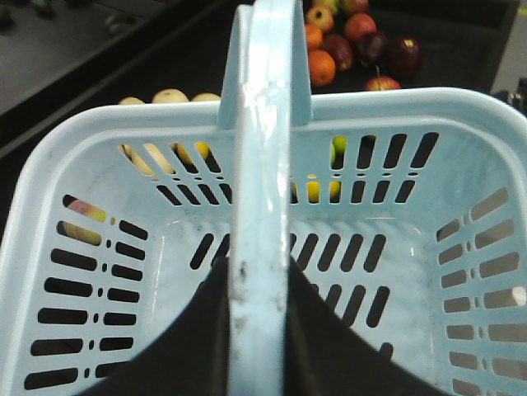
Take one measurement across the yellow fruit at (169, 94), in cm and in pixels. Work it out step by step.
True span ≈ 6.1 cm
Edge pixels: (154, 96), (184, 94)
Apparent span = √((184 - 154)² + (96 - 94)²) = 30 px
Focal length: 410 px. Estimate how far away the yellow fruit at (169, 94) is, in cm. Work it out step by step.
Distance = focal length · true span / apparent span = 410 · 6.1 / 30 = 83.4 cm
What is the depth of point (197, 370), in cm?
6.8
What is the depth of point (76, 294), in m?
0.27
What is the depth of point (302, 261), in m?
0.33
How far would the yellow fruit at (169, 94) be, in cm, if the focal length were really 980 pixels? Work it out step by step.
Distance = focal length · true span / apparent span = 980 · 6.1 / 30 = 199.3 cm
